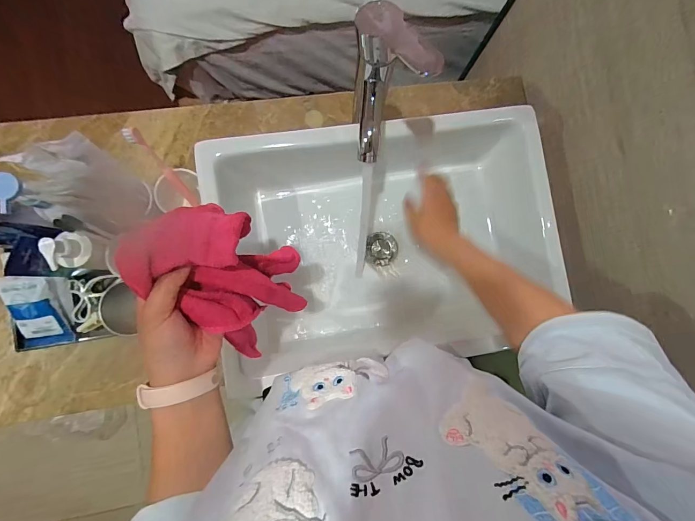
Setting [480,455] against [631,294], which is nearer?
[480,455]

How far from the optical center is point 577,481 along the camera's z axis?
6.55 inches

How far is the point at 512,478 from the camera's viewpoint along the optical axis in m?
0.171

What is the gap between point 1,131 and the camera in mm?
631

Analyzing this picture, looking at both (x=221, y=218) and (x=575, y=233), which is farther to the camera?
(x=575, y=233)

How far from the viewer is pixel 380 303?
586mm

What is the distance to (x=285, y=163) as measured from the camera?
0.580 meters

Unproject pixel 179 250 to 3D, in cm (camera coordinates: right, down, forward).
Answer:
(-13.0, -0.8, 27.6)

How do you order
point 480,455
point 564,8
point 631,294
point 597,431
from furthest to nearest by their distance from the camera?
point 564,8 > point 631,294 > point 597,431 > point 480,455

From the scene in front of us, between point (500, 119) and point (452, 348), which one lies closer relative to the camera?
point (452, 348)

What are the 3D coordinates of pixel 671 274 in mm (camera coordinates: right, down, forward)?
(420, 18, 419)

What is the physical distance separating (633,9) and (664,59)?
0.087m

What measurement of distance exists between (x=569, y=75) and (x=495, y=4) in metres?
0.371

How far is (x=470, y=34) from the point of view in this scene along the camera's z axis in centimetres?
85.6

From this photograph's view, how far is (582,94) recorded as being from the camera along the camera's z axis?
1.716ft

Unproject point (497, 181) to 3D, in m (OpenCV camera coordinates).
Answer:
(0.256, -0.133, 0.565)

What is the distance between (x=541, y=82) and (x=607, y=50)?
15.1 cm

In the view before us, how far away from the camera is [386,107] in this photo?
667 millimetres

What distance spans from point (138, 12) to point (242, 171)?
0.614 m

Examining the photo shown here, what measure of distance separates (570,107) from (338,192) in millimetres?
417

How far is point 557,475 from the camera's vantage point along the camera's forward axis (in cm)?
16.9

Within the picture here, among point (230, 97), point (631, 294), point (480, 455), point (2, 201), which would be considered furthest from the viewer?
point (230, 97)
